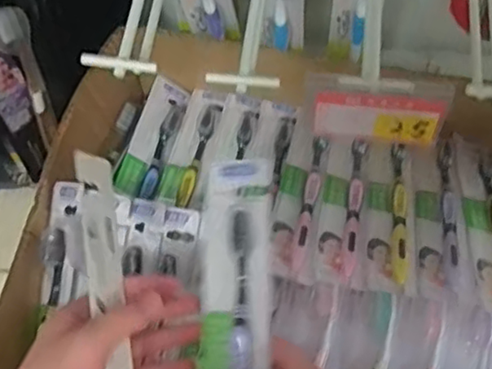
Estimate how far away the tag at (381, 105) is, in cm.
35.4
